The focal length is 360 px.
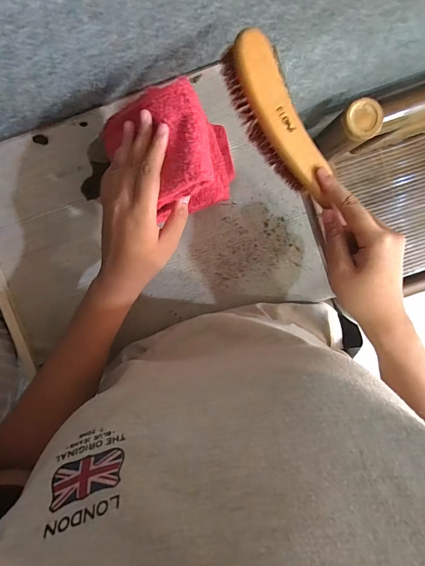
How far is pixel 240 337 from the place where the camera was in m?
0.32

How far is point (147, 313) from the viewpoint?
430mm

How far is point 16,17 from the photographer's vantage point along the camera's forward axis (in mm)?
245

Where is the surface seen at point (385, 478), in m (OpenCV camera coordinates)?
(0.084, 0.095, 0.175)

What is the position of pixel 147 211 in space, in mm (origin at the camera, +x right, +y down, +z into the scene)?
(-59, -64, 325)

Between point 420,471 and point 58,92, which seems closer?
point 420,471

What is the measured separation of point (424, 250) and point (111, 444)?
1054 mm

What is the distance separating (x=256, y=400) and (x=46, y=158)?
0.37 metres

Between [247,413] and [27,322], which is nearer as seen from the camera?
[247,413]

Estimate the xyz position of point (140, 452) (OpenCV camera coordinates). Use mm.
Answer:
(-41, 97, 205)

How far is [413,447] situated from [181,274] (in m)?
0.30

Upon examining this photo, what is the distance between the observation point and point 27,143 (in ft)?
1.36

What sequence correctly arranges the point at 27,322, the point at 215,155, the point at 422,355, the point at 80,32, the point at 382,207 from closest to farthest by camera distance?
the point at 80,32 < the point at 422,355 < the point at 215,155 < the point at 27,322 < the point at 382,207

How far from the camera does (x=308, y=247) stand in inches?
16.78

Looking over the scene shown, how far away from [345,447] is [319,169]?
0.24 meters

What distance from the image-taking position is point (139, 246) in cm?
33.4

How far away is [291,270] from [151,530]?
1.036 ft

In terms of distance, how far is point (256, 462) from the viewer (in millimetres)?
187

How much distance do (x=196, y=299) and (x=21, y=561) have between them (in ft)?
0.97

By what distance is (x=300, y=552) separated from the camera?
0.494 feet

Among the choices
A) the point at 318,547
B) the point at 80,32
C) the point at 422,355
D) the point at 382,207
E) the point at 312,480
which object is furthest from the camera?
the point at 382,207

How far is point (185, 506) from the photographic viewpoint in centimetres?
17.5

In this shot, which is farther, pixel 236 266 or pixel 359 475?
pixel 236 266
